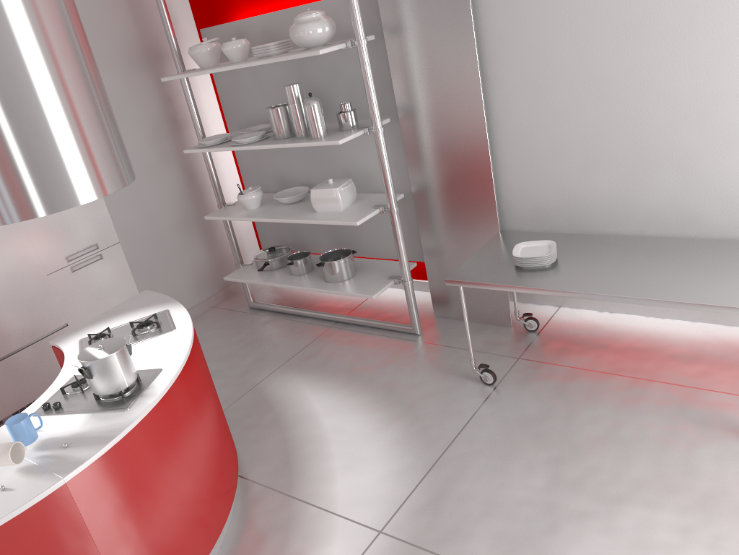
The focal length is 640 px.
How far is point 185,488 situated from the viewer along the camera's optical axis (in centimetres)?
266

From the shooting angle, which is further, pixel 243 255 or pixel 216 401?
pixel 243 255

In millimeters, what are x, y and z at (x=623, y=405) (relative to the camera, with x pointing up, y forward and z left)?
(-655, 3293, -1305)

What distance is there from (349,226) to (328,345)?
0.92 metres

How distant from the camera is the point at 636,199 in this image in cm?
347

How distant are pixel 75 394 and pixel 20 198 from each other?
0.86 metres

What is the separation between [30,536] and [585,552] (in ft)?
6.62

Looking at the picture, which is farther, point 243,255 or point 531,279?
point 243,255

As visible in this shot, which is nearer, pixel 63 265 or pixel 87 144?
pixel 87 144

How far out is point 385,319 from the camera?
4.72 metres

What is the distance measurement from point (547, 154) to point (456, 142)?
1.81 ft

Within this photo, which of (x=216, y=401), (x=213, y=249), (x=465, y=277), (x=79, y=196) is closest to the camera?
(x=79, y=196)

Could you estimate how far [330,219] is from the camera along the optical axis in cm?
410

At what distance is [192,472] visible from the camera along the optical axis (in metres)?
2.71

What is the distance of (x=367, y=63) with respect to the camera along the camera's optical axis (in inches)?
146

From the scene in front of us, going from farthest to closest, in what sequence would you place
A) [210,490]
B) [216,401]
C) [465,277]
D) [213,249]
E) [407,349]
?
[213,249]
[407,349]
[465,277]
[216,401]
[210,490]

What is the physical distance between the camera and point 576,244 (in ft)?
11.7

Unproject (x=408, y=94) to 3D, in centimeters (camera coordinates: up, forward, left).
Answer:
(113, 394, -24)

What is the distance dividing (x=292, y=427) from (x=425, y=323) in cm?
130

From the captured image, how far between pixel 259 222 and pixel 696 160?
336 centimetres

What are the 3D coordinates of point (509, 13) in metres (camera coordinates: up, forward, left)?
(1.42, 3.44, -0.75)

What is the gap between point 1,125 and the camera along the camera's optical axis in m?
2.20

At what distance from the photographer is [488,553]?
8.57 ft
